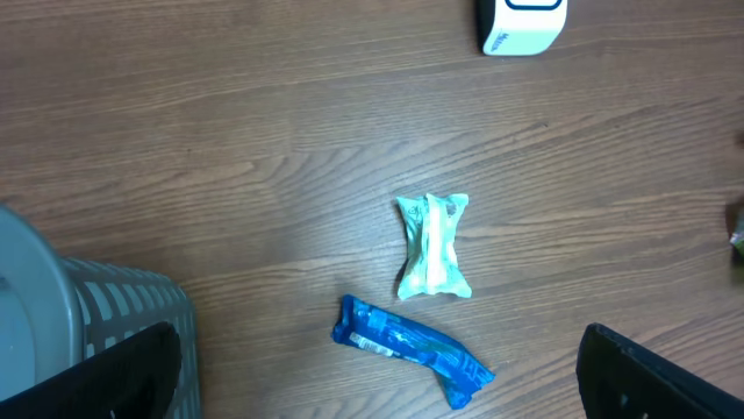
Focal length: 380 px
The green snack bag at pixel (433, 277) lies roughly 12.8 in from the fingertips.
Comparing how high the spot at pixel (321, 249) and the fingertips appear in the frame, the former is higher.
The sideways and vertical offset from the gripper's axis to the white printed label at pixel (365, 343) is 0.3 in left and 9.1 in down.
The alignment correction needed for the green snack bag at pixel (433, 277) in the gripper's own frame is 2.5 in right and 6.9 in down.
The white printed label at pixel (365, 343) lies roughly 12.8 in from the fingertips.
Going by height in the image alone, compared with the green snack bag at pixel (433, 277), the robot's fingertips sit lower.
